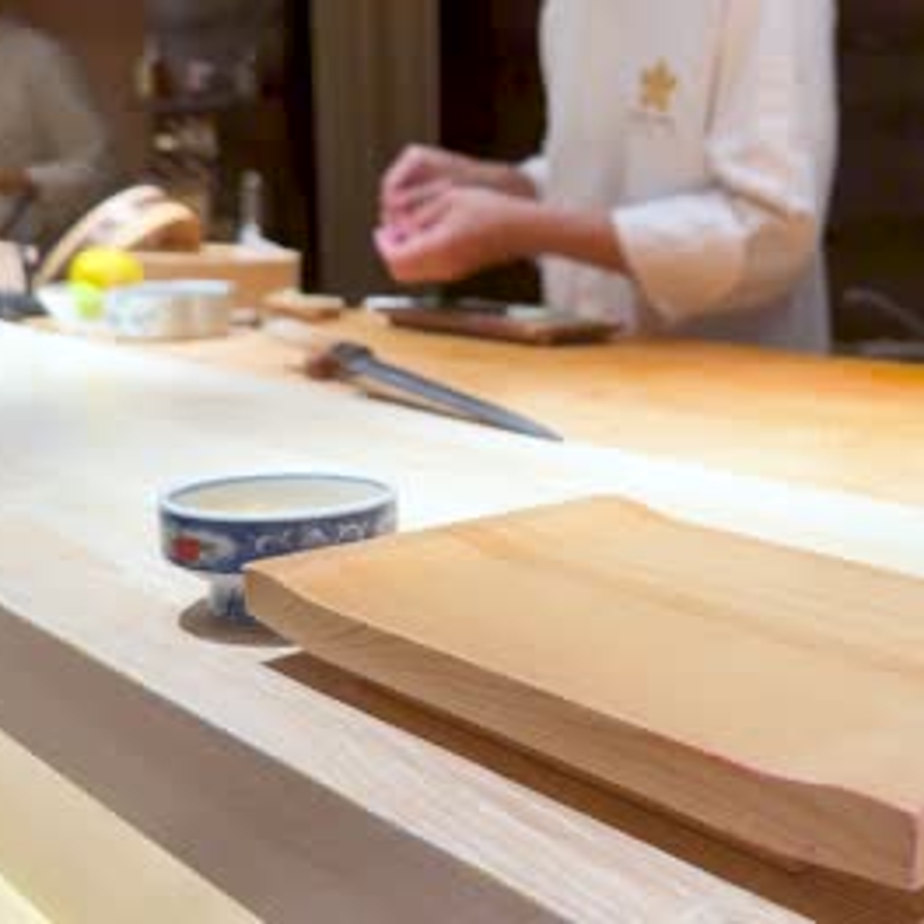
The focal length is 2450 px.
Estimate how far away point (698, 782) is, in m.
0.665
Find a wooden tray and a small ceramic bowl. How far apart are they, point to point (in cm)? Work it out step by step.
Wooden tray: pixel (754, 677), depth ≈ 69.8 cm
Small ceramic bowl: pixel (267, 526), depth ≈ 78.4 cm
Offset across the image ≈ 15.9 cm
Depth offset = 78.4 - 69.8 = 8.6 cm
Total distance = sqrt(offset across the image^2 + depth offset^2) = sqrt(15.9^2 + 8.6^2) = 18.1 cm
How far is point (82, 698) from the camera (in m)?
0.765
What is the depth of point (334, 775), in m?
0.700
